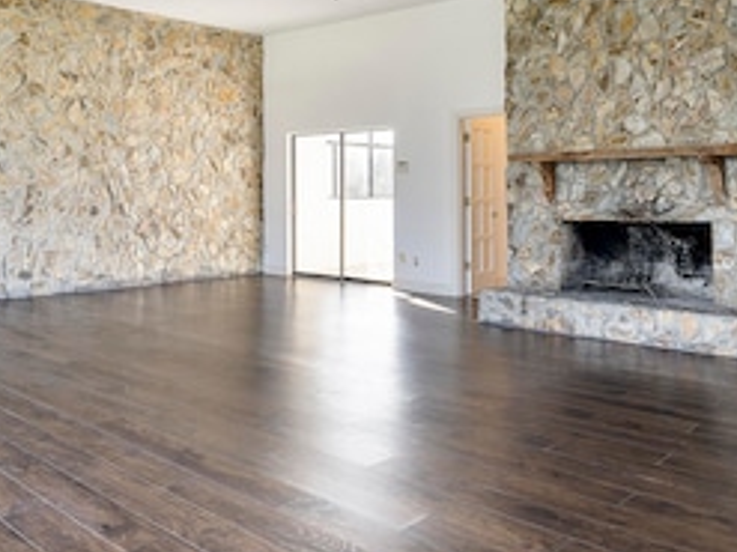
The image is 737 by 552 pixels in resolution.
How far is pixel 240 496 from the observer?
2.91 meters

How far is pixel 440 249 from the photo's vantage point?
8460 mm

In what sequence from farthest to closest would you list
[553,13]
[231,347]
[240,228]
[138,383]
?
[240,228] → [553,13] → [231,347] → [138,383]

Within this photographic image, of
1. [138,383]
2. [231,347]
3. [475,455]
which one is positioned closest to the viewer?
[475,455]

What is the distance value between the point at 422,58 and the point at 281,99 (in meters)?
2.07

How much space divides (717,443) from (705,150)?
9.10 ft

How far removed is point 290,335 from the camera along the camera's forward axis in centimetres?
601

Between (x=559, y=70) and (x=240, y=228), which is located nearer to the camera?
(x=559, y=70)

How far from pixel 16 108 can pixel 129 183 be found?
157cm

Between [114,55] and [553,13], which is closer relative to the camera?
[553,13]

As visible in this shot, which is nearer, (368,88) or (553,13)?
(553,13)

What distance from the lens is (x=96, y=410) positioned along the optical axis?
3.89 metres

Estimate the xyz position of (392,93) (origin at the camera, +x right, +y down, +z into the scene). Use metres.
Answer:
(0.22, -2.05, 8.59)

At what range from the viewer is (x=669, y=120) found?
6193mm

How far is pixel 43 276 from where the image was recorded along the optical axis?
7.55 m

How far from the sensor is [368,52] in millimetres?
8714

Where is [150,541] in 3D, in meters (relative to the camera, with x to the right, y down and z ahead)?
(-0.71, 0.83, 2.52)

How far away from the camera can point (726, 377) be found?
517 centimetres

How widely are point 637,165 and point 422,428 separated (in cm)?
361

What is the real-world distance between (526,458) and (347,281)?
19.5 feet

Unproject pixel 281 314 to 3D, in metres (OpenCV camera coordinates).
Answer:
(-0.81, 0.31, 6.97)

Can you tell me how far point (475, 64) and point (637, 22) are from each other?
1965 millimetres

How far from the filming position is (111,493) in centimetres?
287
